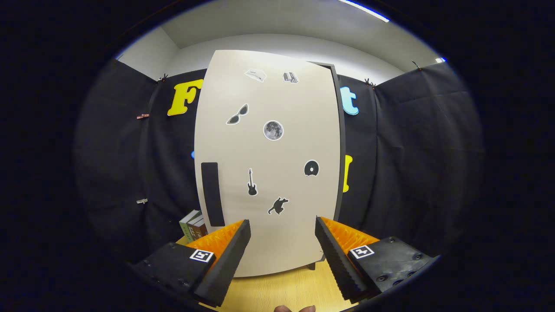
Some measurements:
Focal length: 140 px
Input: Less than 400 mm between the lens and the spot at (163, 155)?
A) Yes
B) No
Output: B)
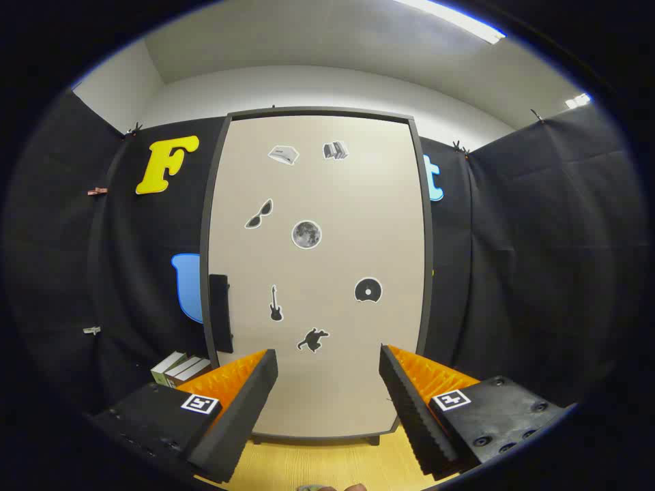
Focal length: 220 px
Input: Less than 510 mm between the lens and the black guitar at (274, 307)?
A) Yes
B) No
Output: A)
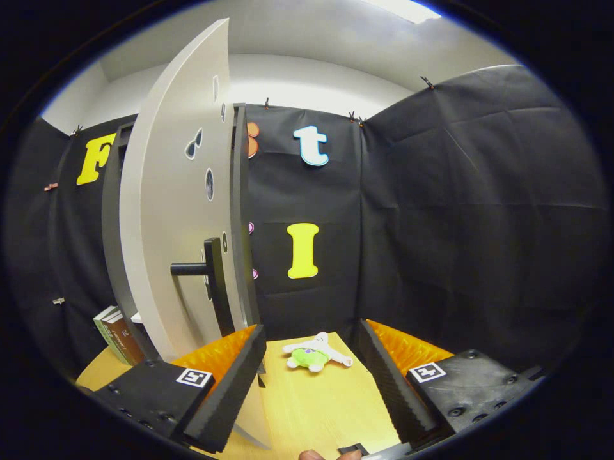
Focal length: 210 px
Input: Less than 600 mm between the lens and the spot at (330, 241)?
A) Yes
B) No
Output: B)
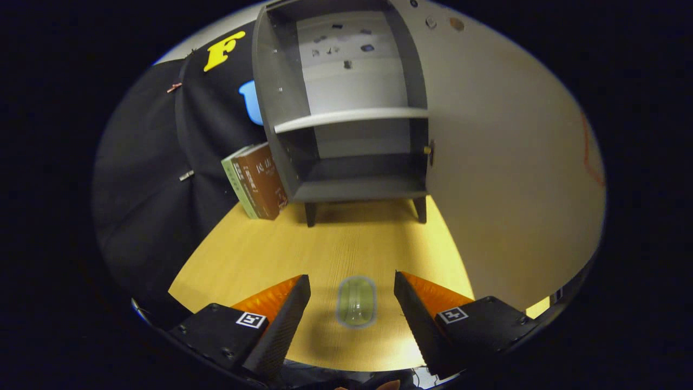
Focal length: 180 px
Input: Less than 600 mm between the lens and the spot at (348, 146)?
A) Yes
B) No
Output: A)
